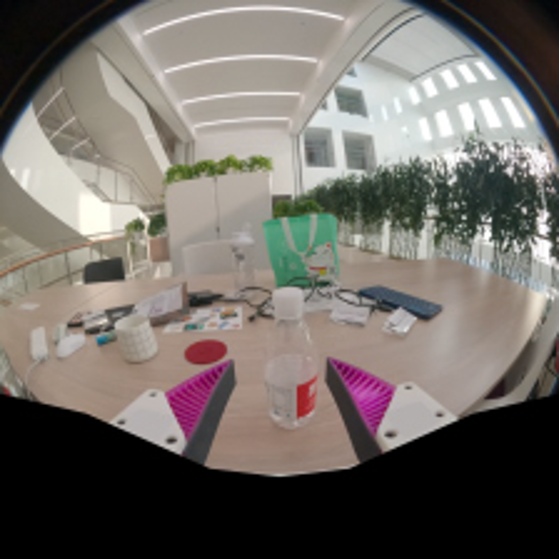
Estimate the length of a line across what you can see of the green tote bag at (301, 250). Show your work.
Real size ≈ 23.6 cm
Opposite edges: (268, 254), (335, 247)
Size in the image = √((335 - 268)² + (254 - 247)²) = 67 px
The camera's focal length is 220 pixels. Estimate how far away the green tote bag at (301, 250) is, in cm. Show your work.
Depth = focal length × real size / size in the image = 220 × 23.6 / 67 = 77.5 cm
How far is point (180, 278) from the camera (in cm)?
103.5
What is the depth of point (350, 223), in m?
3.980
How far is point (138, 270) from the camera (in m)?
3.153
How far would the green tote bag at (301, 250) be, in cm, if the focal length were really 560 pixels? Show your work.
Depth = focal length × real size / size in the image = 560 × 23.6 / 67 = 197.3 cm
